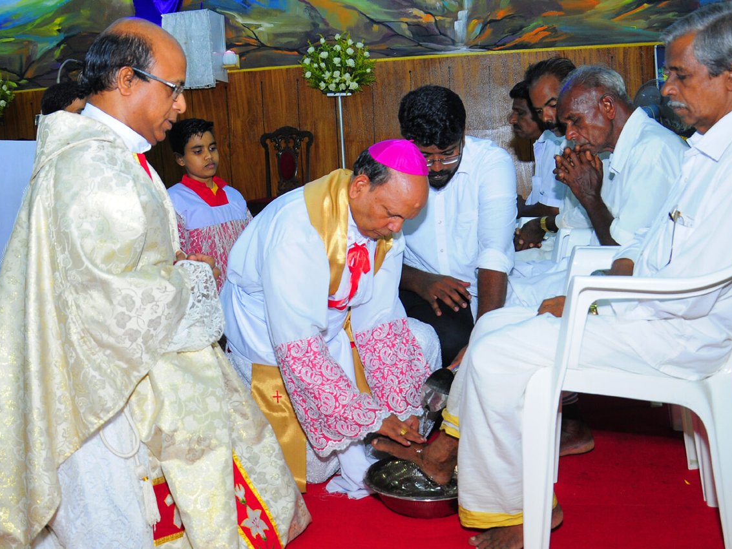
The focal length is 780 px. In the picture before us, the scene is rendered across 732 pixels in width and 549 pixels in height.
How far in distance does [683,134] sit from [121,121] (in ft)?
12.6

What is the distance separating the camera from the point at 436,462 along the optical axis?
2.74m

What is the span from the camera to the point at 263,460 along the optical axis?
2586mm

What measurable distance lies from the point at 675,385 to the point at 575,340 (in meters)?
0.33

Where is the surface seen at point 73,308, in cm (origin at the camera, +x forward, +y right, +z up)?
(215, -82, -9)

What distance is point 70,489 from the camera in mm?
2255

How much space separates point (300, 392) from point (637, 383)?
46.5 inches

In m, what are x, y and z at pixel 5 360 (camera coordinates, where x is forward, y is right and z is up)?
(2.21, -1.04, -0.25)

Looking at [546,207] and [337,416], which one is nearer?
[337,416]

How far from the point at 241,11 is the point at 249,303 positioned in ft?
18.7

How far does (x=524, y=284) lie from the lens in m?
3.82

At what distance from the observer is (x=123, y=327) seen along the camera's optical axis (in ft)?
7.06

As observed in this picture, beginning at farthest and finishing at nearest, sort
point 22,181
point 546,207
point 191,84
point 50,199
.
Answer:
point 191,84 → point 546,207 → point 22,181 → point 50,199

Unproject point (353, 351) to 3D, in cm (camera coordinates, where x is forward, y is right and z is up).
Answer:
(327, -5, -32)

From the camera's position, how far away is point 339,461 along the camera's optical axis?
3.05 meters

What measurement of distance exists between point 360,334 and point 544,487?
3.81 feet

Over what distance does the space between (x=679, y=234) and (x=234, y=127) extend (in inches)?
264

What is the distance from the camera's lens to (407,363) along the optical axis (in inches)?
128

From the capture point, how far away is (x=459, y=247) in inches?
158

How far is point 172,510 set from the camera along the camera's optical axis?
2.39 m

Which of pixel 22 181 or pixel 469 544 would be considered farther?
pixel 22 181

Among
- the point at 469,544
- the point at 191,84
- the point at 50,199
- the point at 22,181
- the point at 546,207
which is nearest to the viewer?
the point at 50,199

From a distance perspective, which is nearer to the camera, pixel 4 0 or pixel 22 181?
pixel 22 181
